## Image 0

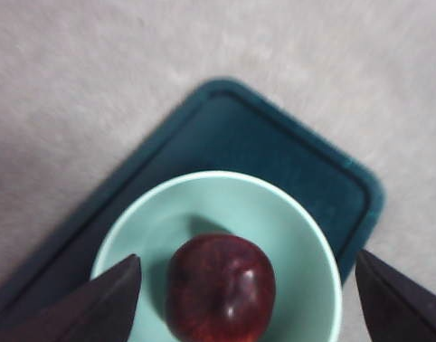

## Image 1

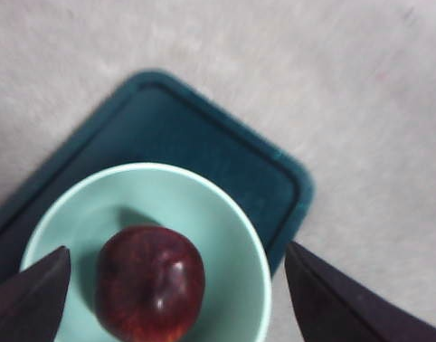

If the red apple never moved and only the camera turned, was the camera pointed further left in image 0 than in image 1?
Yes.
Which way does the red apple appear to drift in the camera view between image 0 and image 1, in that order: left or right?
Left.
